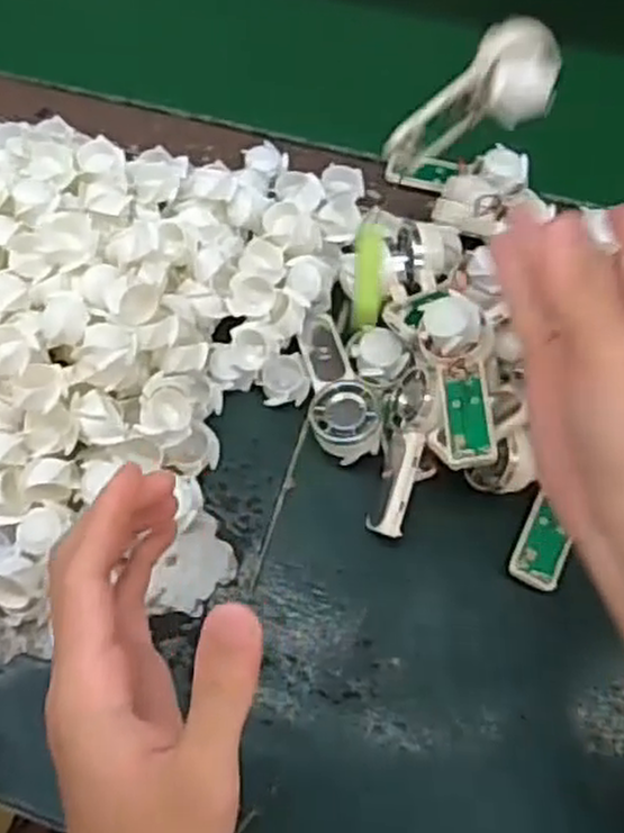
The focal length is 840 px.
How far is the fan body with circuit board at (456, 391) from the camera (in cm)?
43.9
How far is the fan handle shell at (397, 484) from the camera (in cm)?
46.1
